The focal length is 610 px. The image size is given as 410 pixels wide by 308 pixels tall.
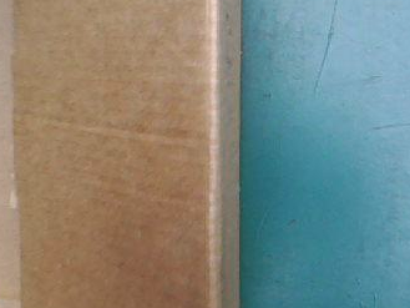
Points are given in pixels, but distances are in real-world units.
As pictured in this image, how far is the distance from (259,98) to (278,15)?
3.6 cm

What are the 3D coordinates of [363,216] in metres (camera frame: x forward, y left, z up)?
(0.260, -0.067, -0.026)

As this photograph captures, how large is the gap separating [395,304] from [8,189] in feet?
0.581

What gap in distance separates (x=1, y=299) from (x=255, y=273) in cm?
11.6

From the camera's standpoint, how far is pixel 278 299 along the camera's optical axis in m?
0.267

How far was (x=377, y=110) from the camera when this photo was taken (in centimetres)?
25.8

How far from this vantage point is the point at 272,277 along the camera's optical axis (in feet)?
0.876

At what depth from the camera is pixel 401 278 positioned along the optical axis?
10.14 inches

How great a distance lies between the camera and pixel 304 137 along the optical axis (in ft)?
0.863

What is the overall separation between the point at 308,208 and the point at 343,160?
25mm

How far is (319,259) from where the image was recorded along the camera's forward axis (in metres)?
0.263

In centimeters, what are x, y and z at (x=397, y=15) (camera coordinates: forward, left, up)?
(25.6, -8.0, 5.7)

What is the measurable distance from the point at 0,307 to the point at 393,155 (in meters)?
0.187

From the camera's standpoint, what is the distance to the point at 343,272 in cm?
26.2

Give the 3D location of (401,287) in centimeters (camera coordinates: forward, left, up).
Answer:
(25.8, -8.2, -5.5)

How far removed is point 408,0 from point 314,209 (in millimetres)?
95

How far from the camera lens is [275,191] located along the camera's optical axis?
266 mm

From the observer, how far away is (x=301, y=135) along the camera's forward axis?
26.3cm
